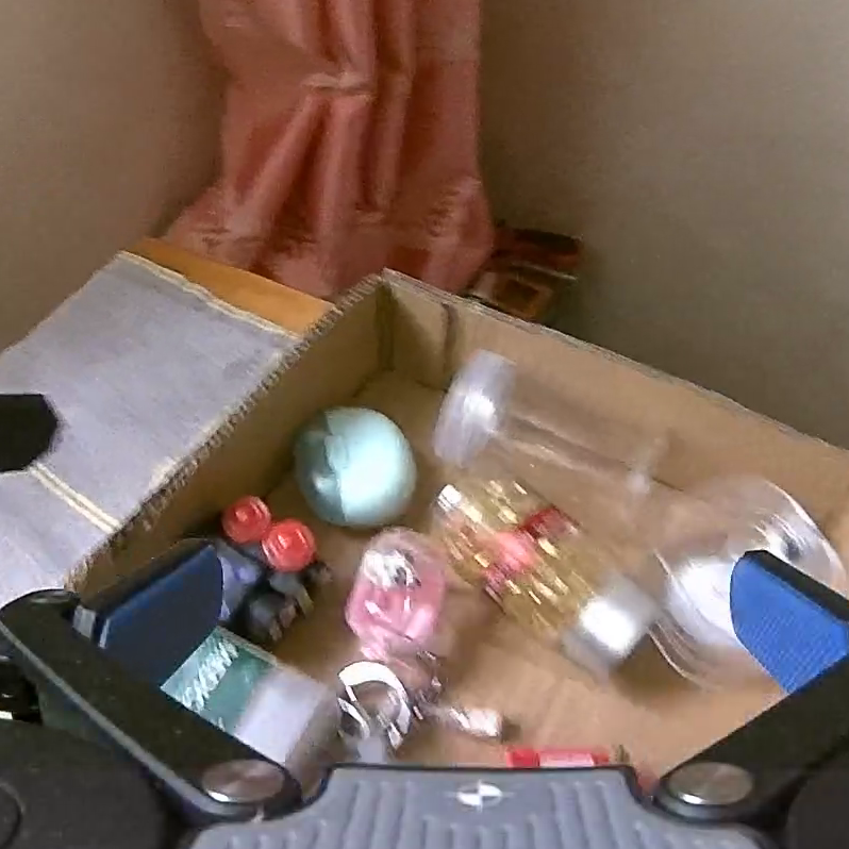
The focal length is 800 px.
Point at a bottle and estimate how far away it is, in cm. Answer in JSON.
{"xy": [550, 577], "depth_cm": 29.7}
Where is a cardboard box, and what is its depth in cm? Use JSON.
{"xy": [390, 346], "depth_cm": 39.5}
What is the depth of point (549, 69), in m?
0.857
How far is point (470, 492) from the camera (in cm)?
31.7
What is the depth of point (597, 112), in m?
0.860
